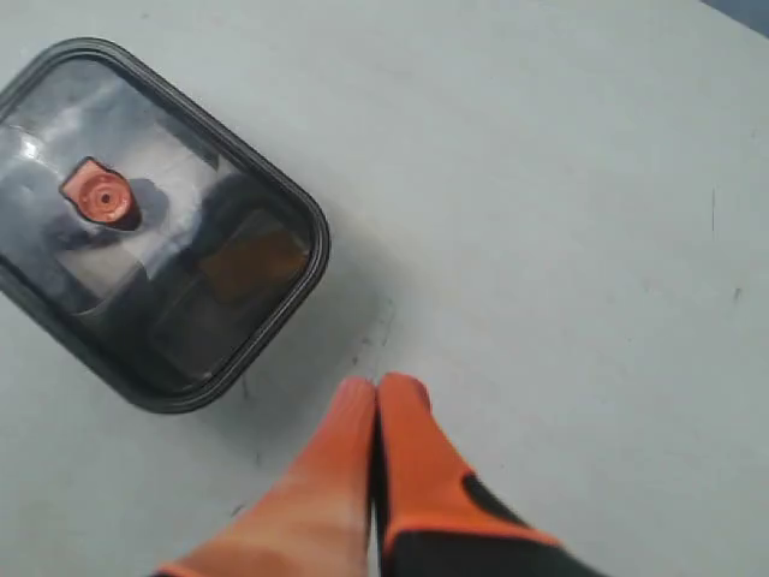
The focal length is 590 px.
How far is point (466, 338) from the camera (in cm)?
39.2
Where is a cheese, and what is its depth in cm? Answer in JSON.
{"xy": [254, 266], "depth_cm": 34.2}
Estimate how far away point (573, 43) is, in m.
0.427
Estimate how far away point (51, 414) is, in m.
0.389
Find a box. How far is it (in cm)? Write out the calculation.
Pixel: (158, 216)
Edges: (44, 329), (215, 119)
Apparent size = √((215 - 44)² + (329 - 119)²) = 271 px
True size ≈ 14.8 cm
Distance = focal length · true size / apparent size = 590 · 14.8 / 271 = 32.2 cm
